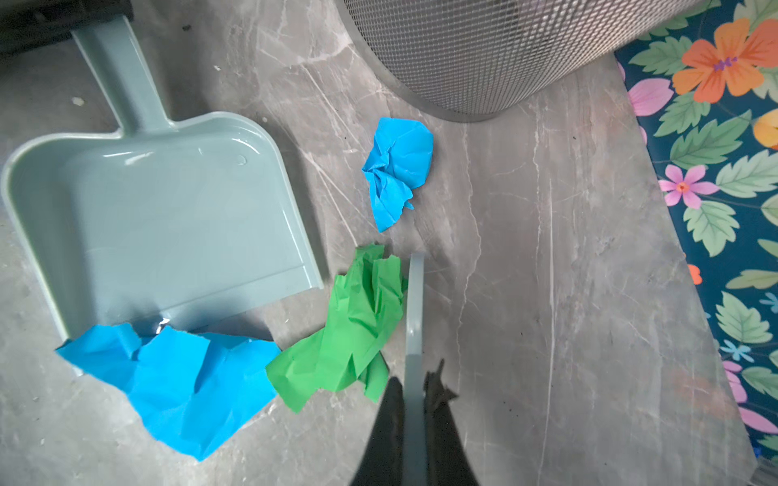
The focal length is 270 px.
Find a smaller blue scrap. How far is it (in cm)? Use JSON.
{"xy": [395, 169], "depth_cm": 20.4}
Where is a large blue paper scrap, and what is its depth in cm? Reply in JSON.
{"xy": [195, 385], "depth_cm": 15.6}
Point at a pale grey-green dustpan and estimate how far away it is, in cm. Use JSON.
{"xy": [155, 216], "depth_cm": 16.3}
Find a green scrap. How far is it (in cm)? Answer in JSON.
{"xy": [336, 357], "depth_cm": 17.0}
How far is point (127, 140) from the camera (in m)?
0.149
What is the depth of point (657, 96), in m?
0.347
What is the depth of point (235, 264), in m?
0.177
